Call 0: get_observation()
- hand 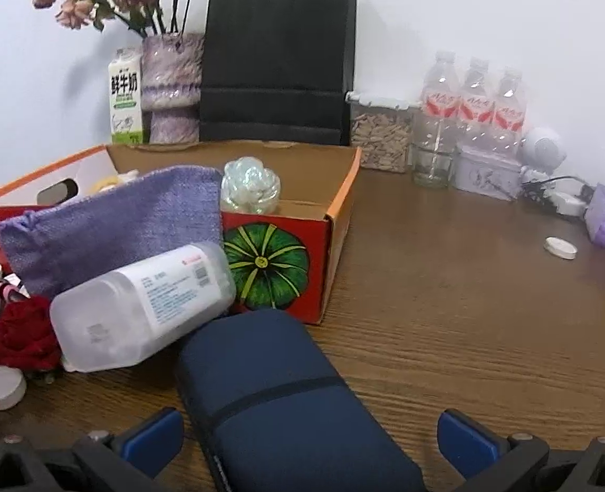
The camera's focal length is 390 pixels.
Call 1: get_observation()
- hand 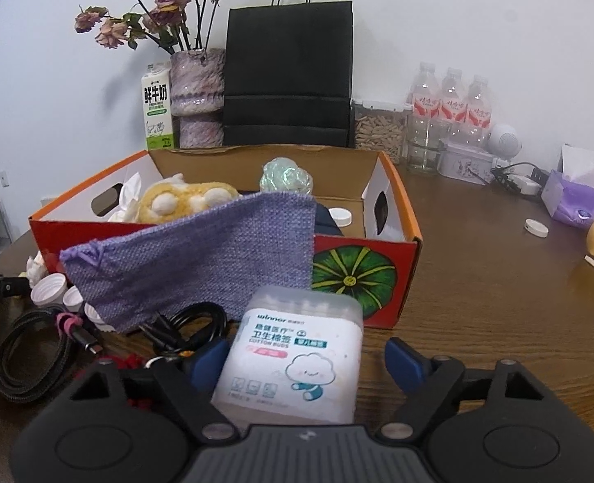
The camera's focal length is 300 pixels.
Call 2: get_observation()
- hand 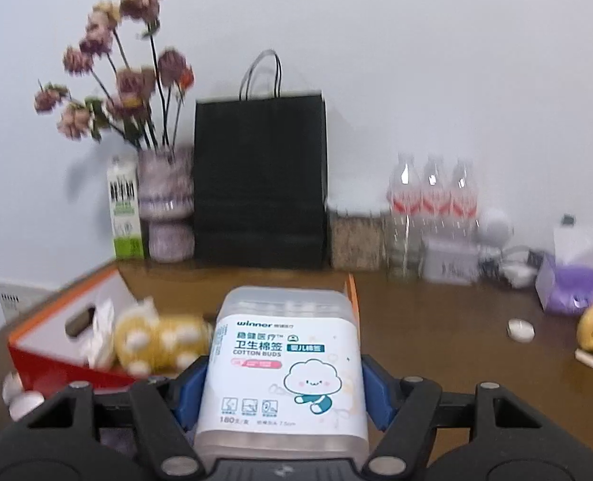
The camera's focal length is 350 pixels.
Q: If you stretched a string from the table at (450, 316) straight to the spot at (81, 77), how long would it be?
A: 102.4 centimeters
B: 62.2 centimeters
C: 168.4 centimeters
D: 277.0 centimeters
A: A
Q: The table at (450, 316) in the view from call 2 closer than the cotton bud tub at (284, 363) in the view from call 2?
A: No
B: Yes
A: A
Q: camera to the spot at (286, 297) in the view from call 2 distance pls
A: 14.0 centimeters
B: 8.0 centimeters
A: A
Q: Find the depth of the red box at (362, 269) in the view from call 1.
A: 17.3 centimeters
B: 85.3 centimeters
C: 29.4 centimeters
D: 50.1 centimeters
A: A
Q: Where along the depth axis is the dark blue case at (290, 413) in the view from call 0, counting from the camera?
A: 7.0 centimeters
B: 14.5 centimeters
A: B
